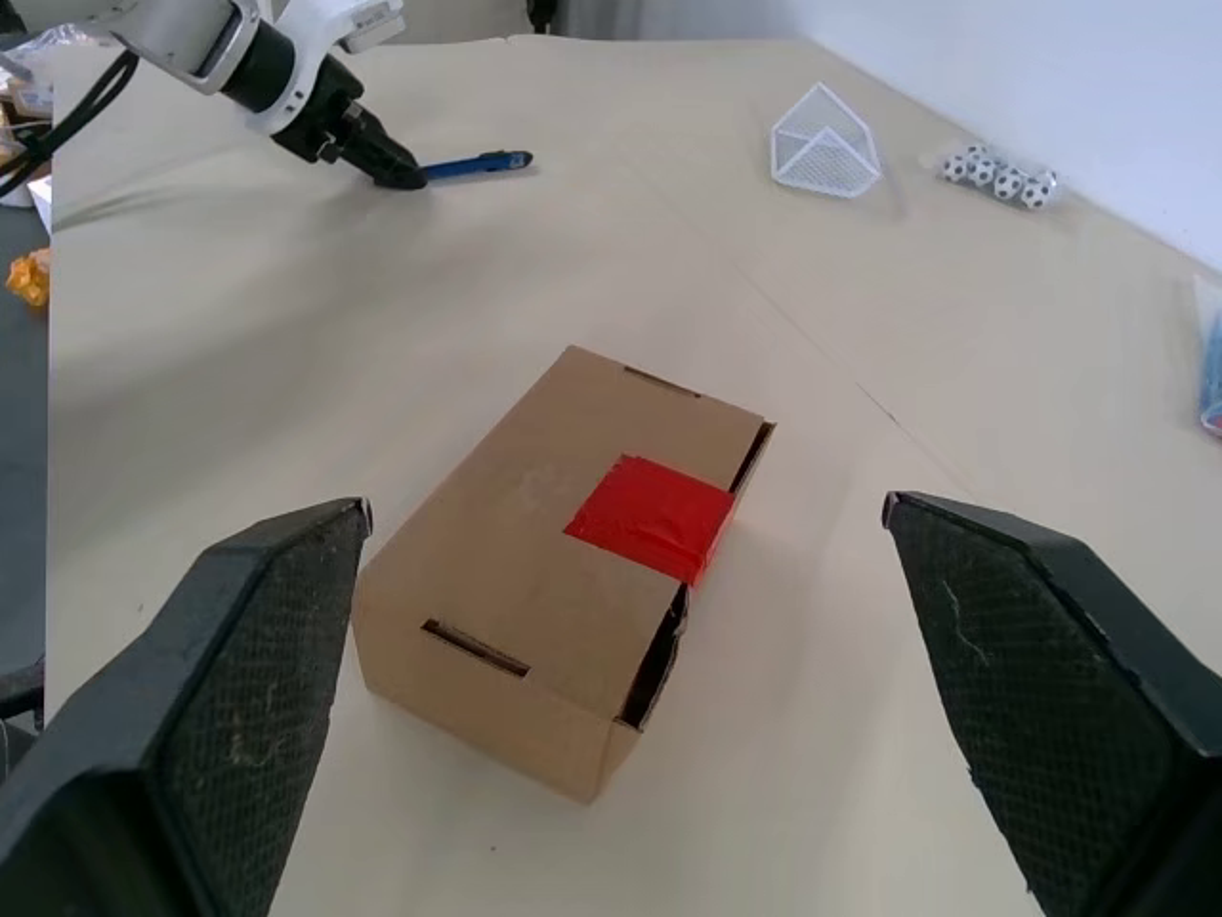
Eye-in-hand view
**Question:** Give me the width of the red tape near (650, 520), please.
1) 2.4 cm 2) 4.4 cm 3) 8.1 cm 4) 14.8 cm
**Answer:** 2

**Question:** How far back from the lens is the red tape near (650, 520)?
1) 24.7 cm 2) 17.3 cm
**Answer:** 1

